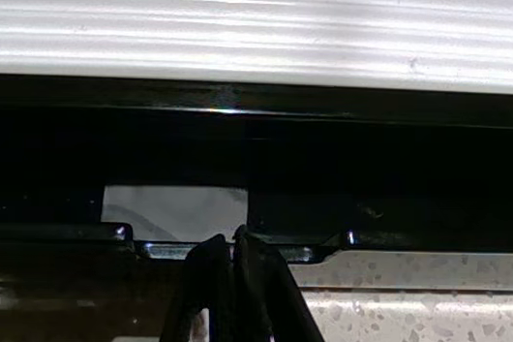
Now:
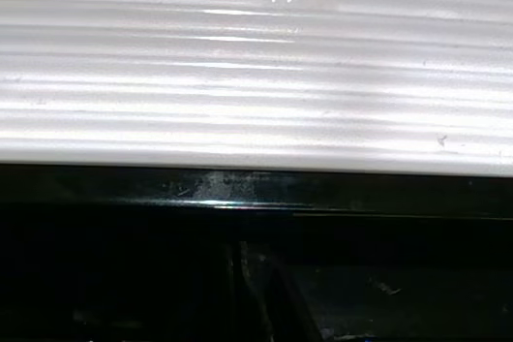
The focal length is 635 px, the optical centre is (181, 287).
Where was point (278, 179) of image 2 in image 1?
[277, 91]
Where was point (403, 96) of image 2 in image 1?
[380, 27]
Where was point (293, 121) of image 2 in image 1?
[289, 46]
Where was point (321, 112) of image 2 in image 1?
[312, 39]
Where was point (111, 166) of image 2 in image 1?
[140, 79]
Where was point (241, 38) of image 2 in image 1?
out of view
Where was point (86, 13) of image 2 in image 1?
out of view
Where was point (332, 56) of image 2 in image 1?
out of view
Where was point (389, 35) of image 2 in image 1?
out of view
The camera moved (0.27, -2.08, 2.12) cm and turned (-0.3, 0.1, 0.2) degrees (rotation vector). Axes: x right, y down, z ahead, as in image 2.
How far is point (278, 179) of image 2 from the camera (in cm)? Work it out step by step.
In image 1: (277, 91)
Lens distortion: small
Without the rotation = (277, 91) rotated by (0.3, -0.1, -0.2) degrees = (275, 87)
Disparity in y = 87 − 179 = -92 px
Pixels from centre = 87 − 287 = -200 px
Depth = (focal length × move down − pixels from centre × move ahead) ÷ disparity = (635 × (-2.08) − (-200) × 2.12) ÷ (-92) = (-1320.8 − (-424)) ÷ (-92) = -896.8 ÷ (-92) = 9.7 cm
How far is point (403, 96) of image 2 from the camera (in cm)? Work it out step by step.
In image 1: (380, 27)
Lens distortion: small
Without the rotation = (380, 27) rotated by (0.3, -0.1, -0.2) degrees = (378, 23)
Disparity in y = 23 − 96 = -73 px
Pixels from centre = 23 − 287 = -264 px
Depth = (focal length × move down − pixels from centre × move ahead) ÷ disparity = (635 × (-2.08) − (-264) × 2.12) ÷ (-73) = (-1320.8 − (-559.68)) ÷ (-73) = -761.12 ÷ (-73) = 10.4 cm
